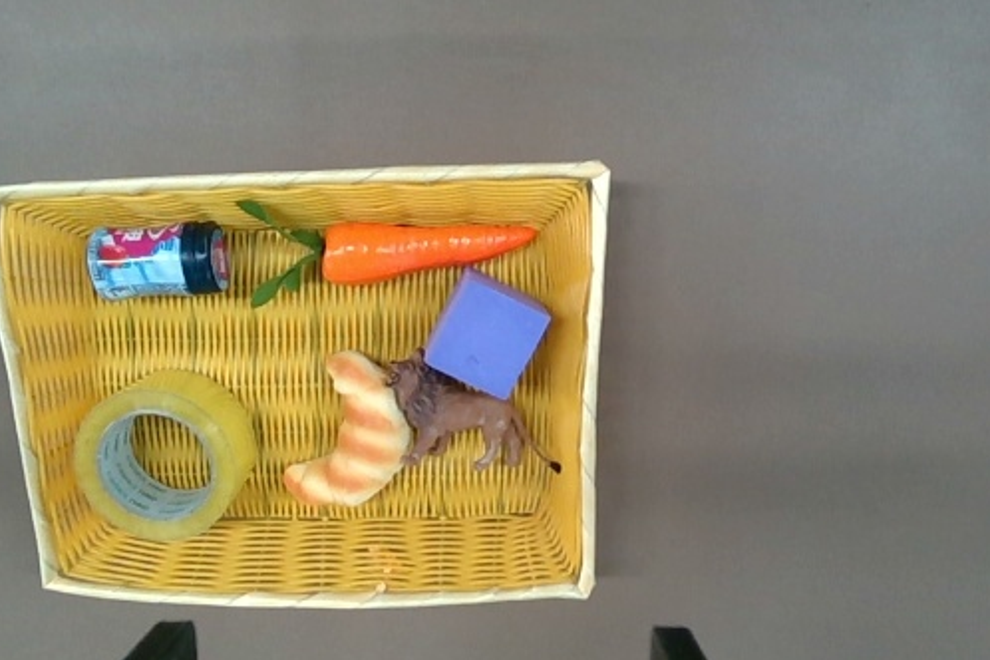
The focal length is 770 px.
Would you agree or disagree that, from the camera's view, the small jar located at x=165, y=261 is not on the gripper's left? disagree
Someone sharing the camera's viewpoint is told to glance toward the small jar located at x=165, y=261. With 12 o'clock straight ahead, should they glance nearer 3 o'clock or 9 o'clock? 9 o'clock
